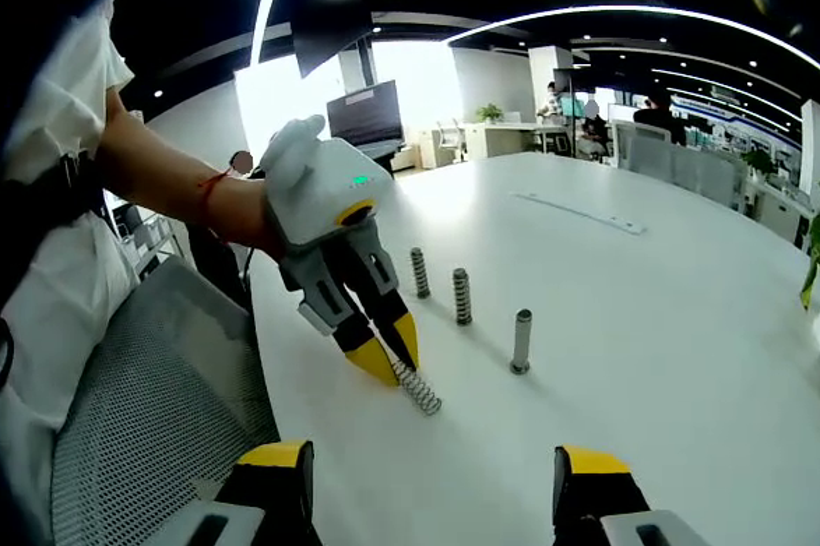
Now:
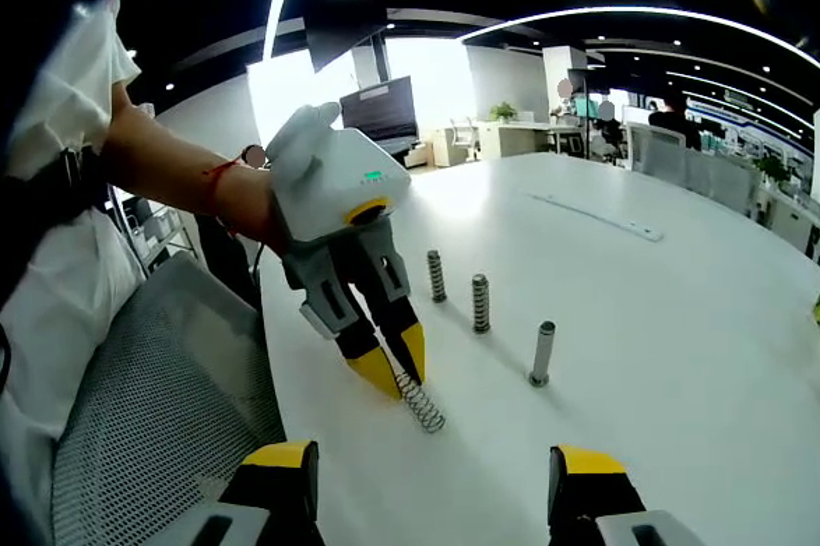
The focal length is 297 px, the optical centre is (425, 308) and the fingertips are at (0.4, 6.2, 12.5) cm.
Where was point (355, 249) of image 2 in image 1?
[345, 248]
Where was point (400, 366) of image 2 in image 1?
[395, 355]
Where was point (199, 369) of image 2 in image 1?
[193, 370]
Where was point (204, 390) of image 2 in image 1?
[199, 390]
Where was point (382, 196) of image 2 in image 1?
[368, 198]
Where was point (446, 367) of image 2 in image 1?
[433, 358]
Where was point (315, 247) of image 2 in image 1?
[309, 249]
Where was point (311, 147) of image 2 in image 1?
[303, 157]
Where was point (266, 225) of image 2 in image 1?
[260, 231]
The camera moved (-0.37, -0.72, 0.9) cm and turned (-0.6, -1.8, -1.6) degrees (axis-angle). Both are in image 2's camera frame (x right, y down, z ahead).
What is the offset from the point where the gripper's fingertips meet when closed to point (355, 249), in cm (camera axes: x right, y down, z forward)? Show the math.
In image 1: (345, 248)
Lens distortion: small
With the camera's turn undone = (345, 248) rotated by (0.6, 1.8, 1.6) degrees = (356, 243)
Shift in y = 243 - 249 = -6 px, too small to triangulate
Estimated depth ≈ 20.9 cm
Right of the camera ≈ -5.1 cm
Down from the camera ≈ -4.3 cm
From the fingertips = (right, down, depth) - fingertips = (-5.1, -4.3, 20.9) - (0.4, 6.2, 12.5) = (-5.5, -10.5, 8.4) cm
If I closed now, would that point be between the fingertips? no
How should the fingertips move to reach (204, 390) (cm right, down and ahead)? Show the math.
In image 1: (199, 390)
Lens distortion: too large to triangulate
Estimated depth ≈ 20.9 cm
Right of the camera ≈ -20.2 cm
Down from the camera ≈ 7.5 cm
From the fingertips = (right, down, depth) - fingertips = (-20.2, 7.5, 20.9) - (0.4, 6.2, 12.5) = (-20.6, 1.3, 8.4) cm
If I closed now, would that point be between the fingertips? no
